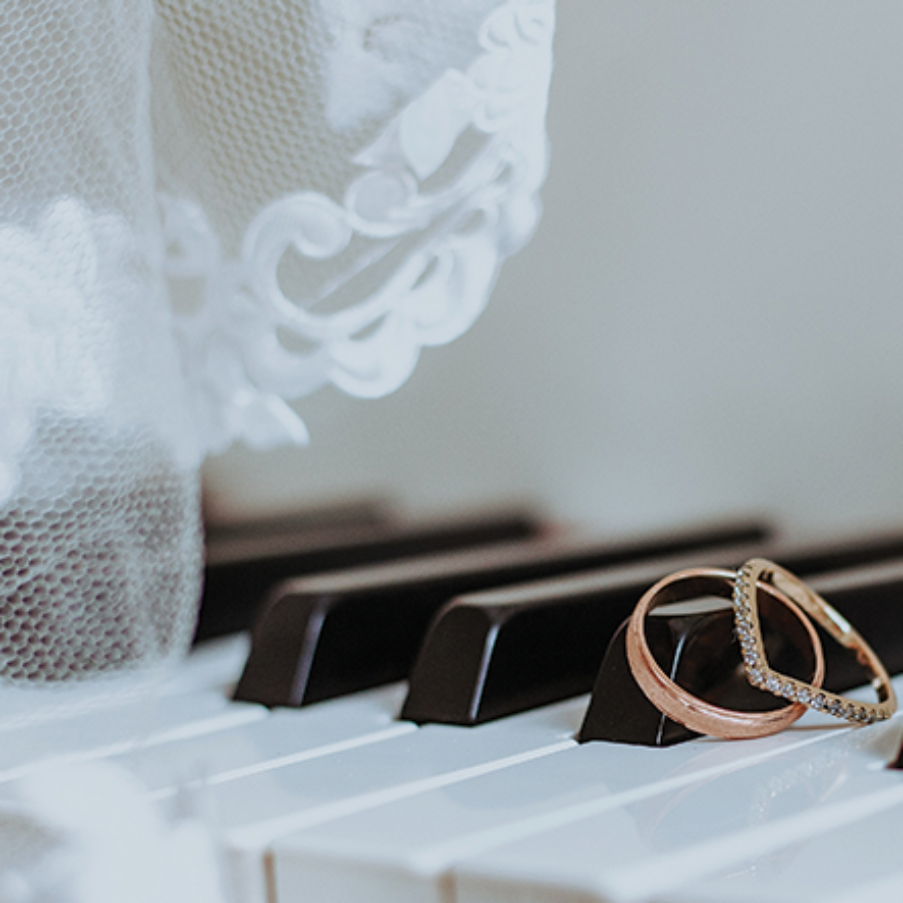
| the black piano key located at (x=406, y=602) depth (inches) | 12.8 |
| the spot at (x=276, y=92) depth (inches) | 12.3 |
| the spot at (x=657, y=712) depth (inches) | 11.0 |
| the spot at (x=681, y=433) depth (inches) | 15.5 |
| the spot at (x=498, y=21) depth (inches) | 11.8 |
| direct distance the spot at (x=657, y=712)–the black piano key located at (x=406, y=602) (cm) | 5.6 |
